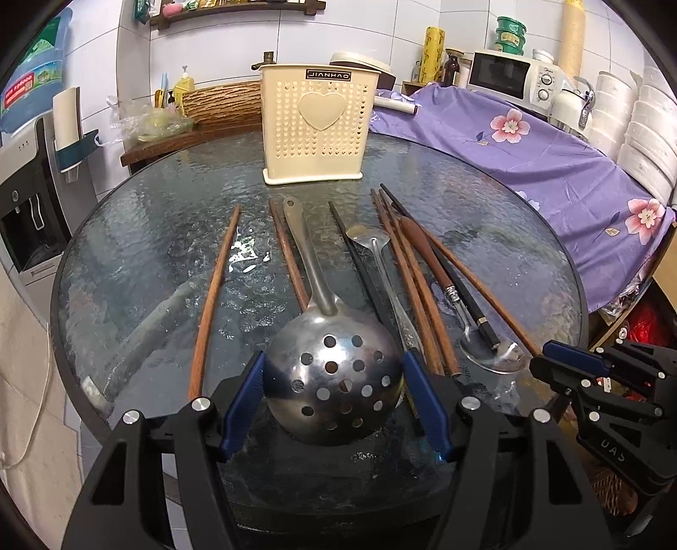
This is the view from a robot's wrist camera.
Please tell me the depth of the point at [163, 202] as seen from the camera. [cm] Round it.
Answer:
28 centimeters.
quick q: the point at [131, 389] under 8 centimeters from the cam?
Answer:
No.
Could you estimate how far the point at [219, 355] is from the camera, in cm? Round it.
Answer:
14 centimeters.
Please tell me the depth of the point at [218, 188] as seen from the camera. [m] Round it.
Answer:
0.30 meters.
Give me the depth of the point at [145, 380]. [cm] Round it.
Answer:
12 centimeters.
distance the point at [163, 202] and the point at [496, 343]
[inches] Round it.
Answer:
15 inches.
